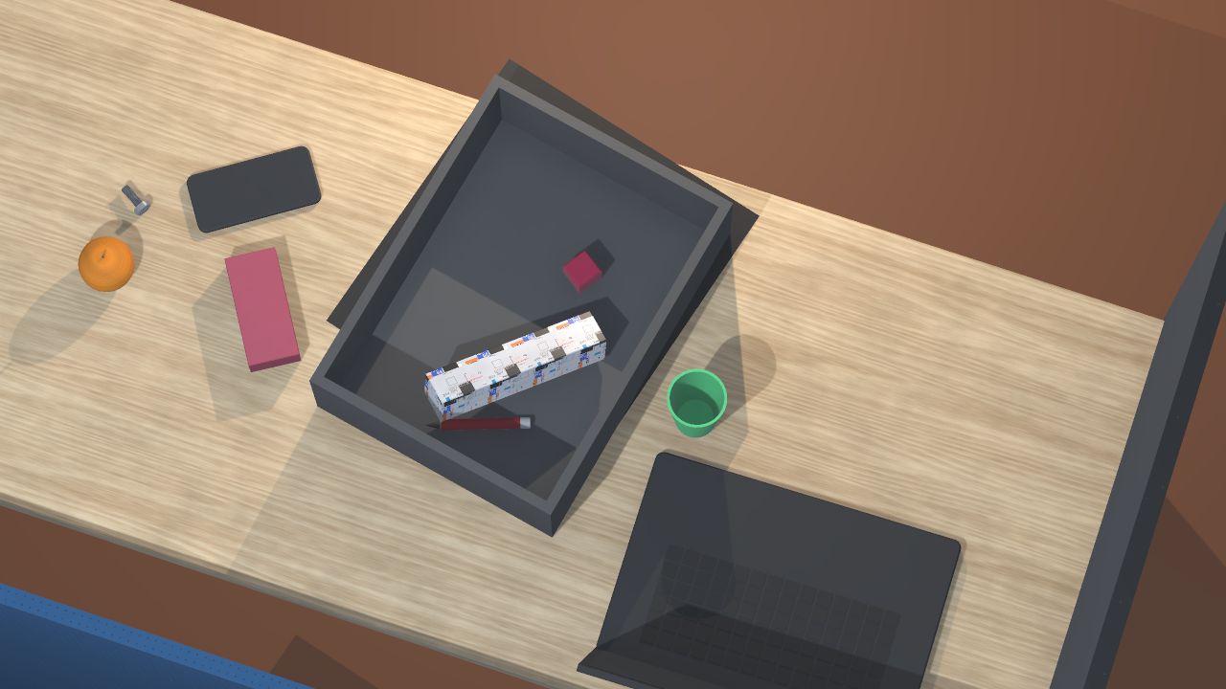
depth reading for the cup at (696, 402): 4.4 m
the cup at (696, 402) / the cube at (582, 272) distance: 0.2 m
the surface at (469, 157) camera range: 4.4 m
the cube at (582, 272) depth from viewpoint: 4.4 m
